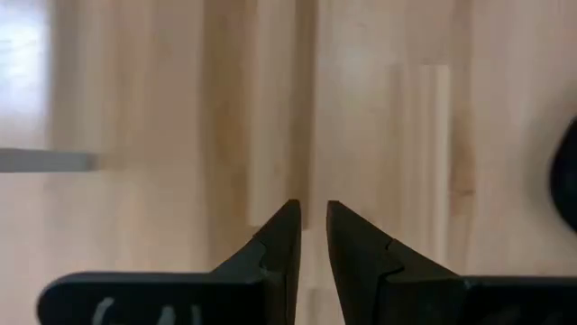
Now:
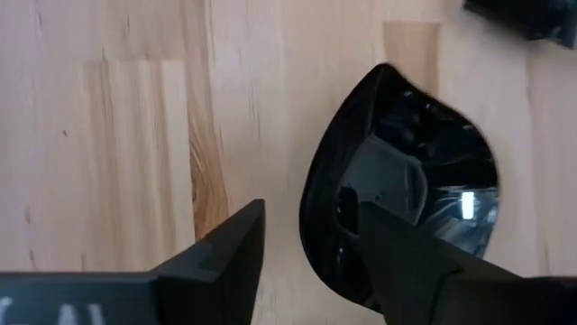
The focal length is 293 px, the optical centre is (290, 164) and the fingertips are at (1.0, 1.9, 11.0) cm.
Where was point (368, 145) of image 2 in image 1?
out of view
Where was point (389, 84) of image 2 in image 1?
out of view
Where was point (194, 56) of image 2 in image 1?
[458, 59]
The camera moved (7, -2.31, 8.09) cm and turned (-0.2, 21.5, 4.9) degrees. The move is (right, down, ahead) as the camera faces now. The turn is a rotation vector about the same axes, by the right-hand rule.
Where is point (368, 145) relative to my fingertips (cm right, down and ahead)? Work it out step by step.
Same point in image 1: out of view, so can't triangulate
Depth by eye ≈ 12.6 cm
Right of the camera = (x - centre x) · depth / focal length = (368 - 290) · 12.6 / 293 = 3.4 cm
Down from the camera = (y - centre y) · depth / focal length = (145 - 164) · 12.6 / 293 = -0.8 cm
Offset = (right, down, depth) - fingertips = (3.4, -0.8, 12.6) - (1.0, 1.9, 11.0) = (2.4, -2.7, 1.6) cm
Would the fingertips close on that exact spot? no
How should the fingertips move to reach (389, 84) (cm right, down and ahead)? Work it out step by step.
Same point in image 1: out of view, so can't triangulate
Depth by eye ≈ 11.7 cm
Right of the camera = (x - centre x) · depth / focal length = (389 - 290) · 11.7 / 293 = 4.0 cm
Down from the camera = (y - centre y) · depth / focal length = (84 - 164) · 11.7 / 293 = -3.2 cm
Offset = (right, down, depth) - fingertips = (4.0, -3.2, 11.7) - (1.0, 1.9, 11.0) = (3.0, -5.1, 0.7) cm
Would the fingertips close on that exact spot? no
